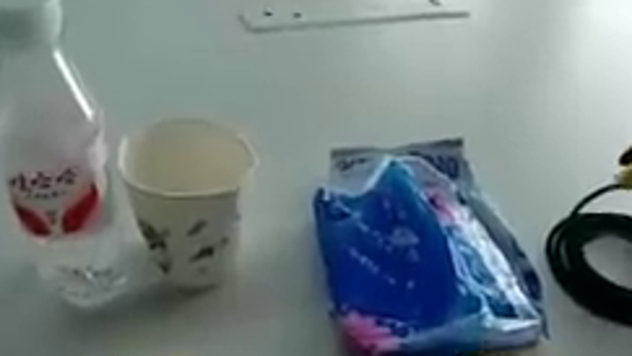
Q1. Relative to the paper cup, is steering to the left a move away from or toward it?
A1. toward

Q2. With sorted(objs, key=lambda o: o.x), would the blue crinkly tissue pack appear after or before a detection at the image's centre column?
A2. after

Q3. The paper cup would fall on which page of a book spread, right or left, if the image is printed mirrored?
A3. right

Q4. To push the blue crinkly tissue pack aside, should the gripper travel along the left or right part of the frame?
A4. right

